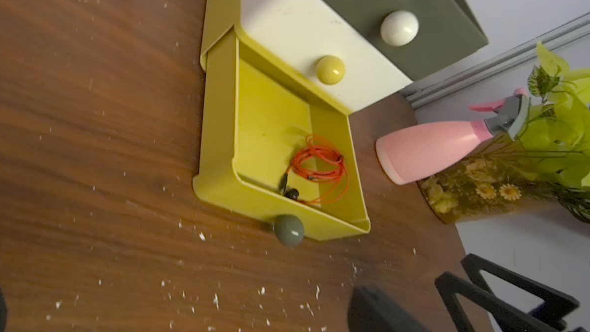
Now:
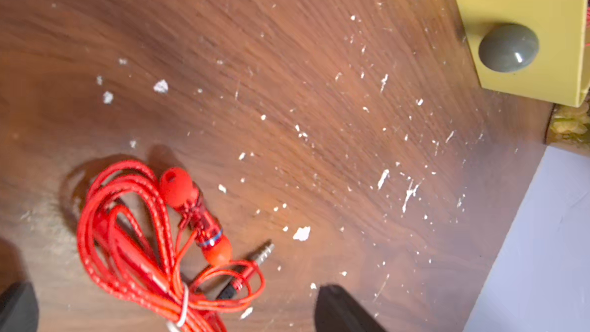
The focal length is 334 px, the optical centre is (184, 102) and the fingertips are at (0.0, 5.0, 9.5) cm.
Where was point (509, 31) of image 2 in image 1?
[282, 220]
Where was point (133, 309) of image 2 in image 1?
out of view
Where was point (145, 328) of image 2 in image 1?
out of view
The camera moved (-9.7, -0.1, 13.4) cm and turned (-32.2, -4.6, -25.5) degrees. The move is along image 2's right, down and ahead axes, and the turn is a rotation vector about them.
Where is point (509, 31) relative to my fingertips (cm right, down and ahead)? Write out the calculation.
Match in image 1: (282, 220)
Lens distortion: small
Corrected for the turn = (282, 220) rotated by (32.2, 4.6, 25.5) degrees = (287, 68)
Disparity in x = 287 - 509 = -222 px
Pixels from centre = 287 - 184 = 103 px
Depth = (focal length * move right - pixels from centre * move ahead) / disparity = (334 * (-9.7) - 103 * 13.4) / (-222) = (-3239.8 - 1380.2) / (-222) = -4620 / (-222) = 20.8 cm
Right of the camera: about 20.2 cm
Down from the camera: about -4.2 cm
From the fingertips = (right, down, depth) - fingertips = (20.2, -4.2, 20.8) - (0.0, 5.0, 9.5) = (20.2, -9.2, 11.3) cm
Would the fingertips close on that exact spot? no
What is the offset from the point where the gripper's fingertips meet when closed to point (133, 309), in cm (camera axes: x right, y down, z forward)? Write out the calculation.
Match in image 1: out of view, so can't triangulate
Estimated depth: about 12.5 cm
Right of the camera: about -1.9 cm
Down from the camera: about 7.2 cm
From the fingertips = (right, down, depth) - fingertips = (-1.9, 7.2, 12.5) - (0.0, 5.0, 9.5) = (-1.9, 2.2, 3.0) cm
Would the fingertips close on that exact spot? no
